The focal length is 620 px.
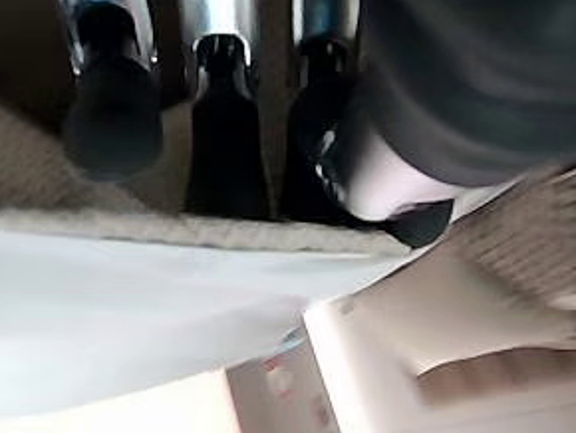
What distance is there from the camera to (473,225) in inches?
46.03

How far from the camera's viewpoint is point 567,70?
3.44 inches

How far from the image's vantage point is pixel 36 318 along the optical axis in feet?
0.603

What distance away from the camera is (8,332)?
7.39 inches

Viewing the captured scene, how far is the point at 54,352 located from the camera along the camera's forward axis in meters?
0.167

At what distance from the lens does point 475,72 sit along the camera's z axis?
0.292ft

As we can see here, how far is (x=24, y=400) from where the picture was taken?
0.201 m

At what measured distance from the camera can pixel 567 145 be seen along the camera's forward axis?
0.333 ft
